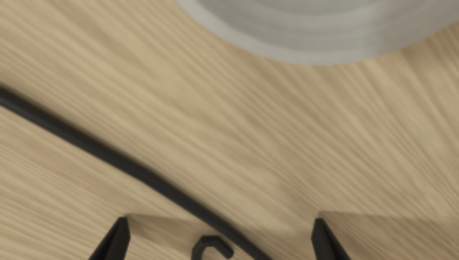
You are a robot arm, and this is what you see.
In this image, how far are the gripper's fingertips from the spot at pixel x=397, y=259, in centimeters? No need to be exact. About 9 centimeters
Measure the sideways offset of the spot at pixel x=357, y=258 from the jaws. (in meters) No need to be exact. 0.06 meters right
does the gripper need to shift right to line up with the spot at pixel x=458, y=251 Yes
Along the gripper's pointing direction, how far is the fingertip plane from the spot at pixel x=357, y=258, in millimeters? About 7 millimeters
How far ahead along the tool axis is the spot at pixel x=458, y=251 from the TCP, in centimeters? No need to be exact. About 1 centimeter
